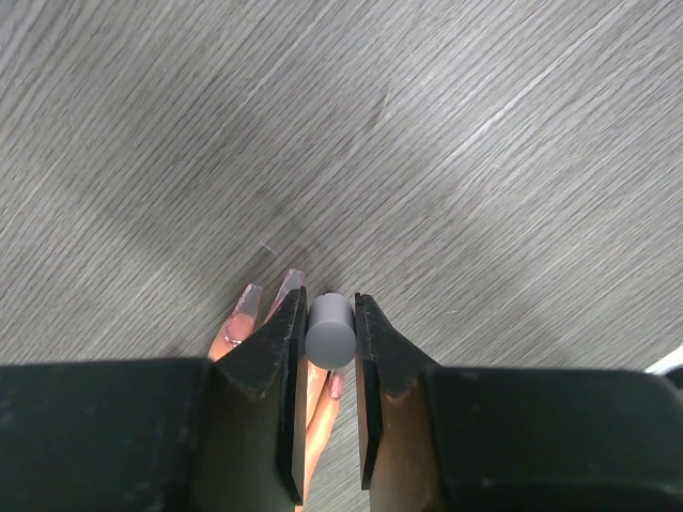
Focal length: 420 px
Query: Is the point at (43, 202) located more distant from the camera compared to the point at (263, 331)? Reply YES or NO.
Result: YES
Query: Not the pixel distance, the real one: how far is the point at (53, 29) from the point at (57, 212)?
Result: 0.064 m
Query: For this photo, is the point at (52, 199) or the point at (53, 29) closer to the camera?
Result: the point at (53, 29)
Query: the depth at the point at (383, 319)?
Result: 0.116 m
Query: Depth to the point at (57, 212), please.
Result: 0.159 m
